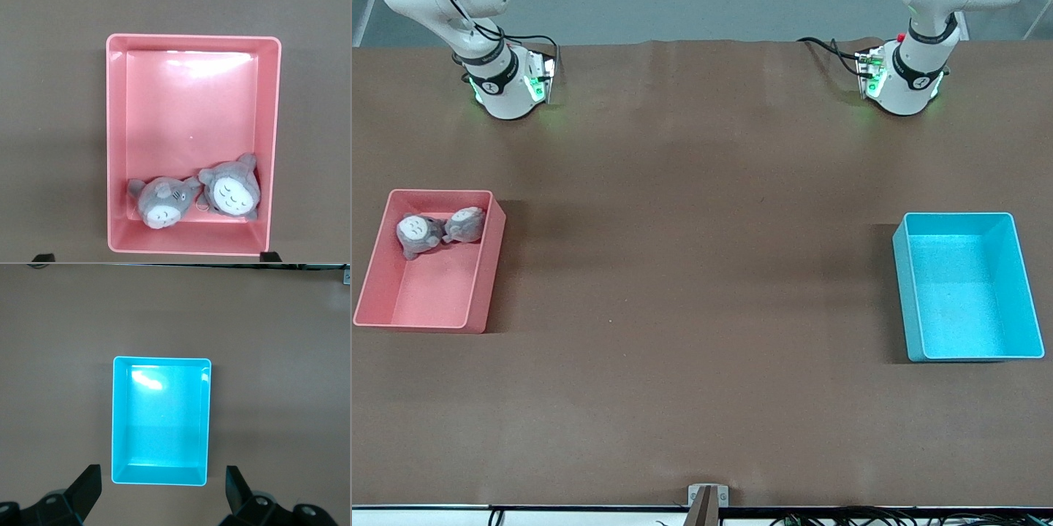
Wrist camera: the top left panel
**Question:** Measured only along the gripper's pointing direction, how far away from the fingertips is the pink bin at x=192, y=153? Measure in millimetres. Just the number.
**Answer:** 432

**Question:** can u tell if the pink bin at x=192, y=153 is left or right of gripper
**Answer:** right

